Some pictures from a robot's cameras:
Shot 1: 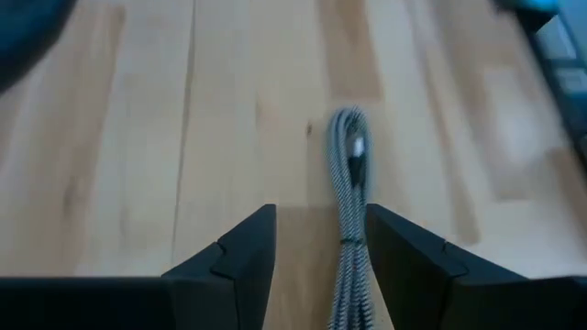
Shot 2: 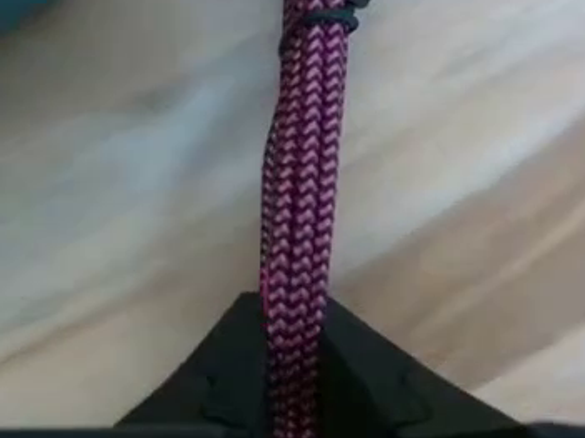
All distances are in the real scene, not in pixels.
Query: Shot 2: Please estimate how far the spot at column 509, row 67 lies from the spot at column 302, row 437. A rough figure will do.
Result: 95mm
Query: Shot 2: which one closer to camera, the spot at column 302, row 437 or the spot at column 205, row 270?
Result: the spot at column 302, row 437
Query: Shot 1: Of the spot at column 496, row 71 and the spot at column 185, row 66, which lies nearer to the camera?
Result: the spot at column 185, row 66
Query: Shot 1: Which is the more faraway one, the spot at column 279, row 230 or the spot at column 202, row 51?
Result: the spot at column 202, row 51
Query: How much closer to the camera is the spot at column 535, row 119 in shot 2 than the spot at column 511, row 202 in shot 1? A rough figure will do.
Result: 61mm
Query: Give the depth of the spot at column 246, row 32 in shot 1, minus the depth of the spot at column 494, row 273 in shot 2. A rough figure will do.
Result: 83mm
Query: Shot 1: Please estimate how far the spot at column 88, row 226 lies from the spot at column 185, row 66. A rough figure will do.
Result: 109mm
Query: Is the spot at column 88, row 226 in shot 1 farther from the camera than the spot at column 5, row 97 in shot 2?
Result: yes
